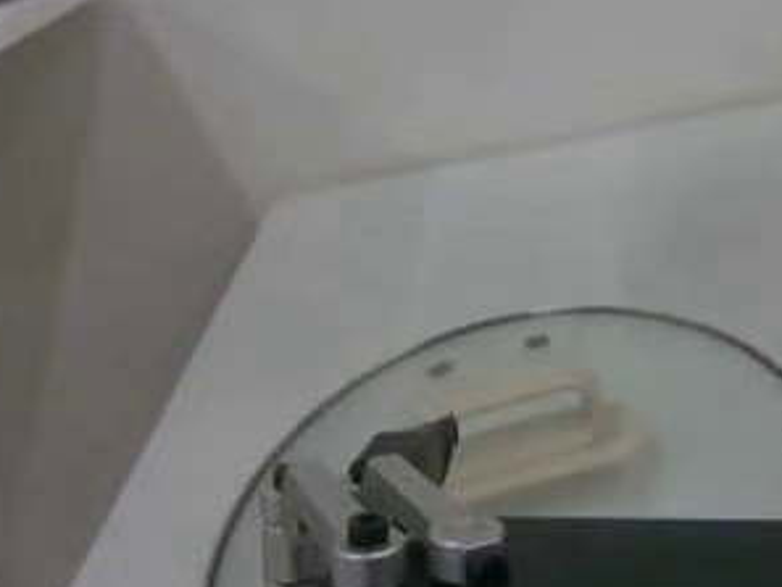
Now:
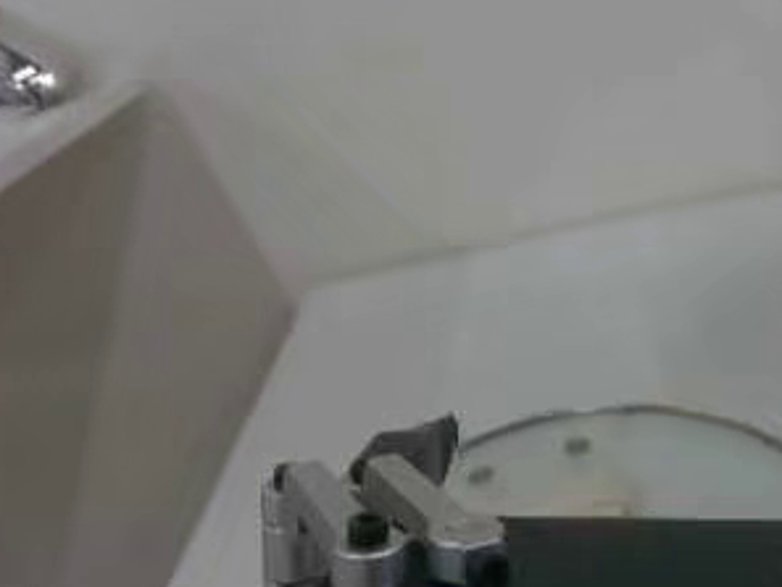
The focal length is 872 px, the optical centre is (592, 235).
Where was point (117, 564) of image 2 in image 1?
[81, 478]
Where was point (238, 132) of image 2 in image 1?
[199, 39]
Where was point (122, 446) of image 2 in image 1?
[85, 359]
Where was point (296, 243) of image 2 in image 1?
[260, 155]
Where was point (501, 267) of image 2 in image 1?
[467, 181]
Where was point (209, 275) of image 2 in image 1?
[171, 186]
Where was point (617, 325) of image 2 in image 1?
[581, 234]
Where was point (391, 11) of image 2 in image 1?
out of view
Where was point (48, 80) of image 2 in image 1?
out of view
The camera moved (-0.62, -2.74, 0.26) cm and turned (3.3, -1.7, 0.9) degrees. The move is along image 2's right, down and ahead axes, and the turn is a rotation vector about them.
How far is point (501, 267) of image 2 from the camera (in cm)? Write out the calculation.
Match in image 1: (467, 181)
Lens distortion: small
Without the rotation = (467, 181) rotated by (-3.3, 1.7, -0.9) degrees = (493, 233)
Shift in y = 233 - 267 = -34 px
Pixels from centre = 233 - 235 = -2 px
Depth = (focal length · move down - pixels from centre · move ahead) / shift = (872 · (-2.74) - (-2) · 0.26) / (-34) = (-2389.28 - (-0.52)) / (-34) = -2388.76 / (-34) = 70.3 cm
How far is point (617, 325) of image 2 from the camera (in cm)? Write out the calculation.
Match in image 1: (581, 234)
Lens distortion: small
Without the rotation = (581, 234) rotated by (-3.3, 1.7, -0.9) degrees = (607, 284)
Shift in y = 284 - 325 = -41 px
Pixels from centre = 284 - 235 = 49 px
Depth = (focal length · move down - pixels from centre · move ahead) / shift = (872 · (-2.74) - 49 · 0.26) / (-41) = (-2389.28 - 12.74) / (-41) = -2402.02 / (-41) = 58.6 cm
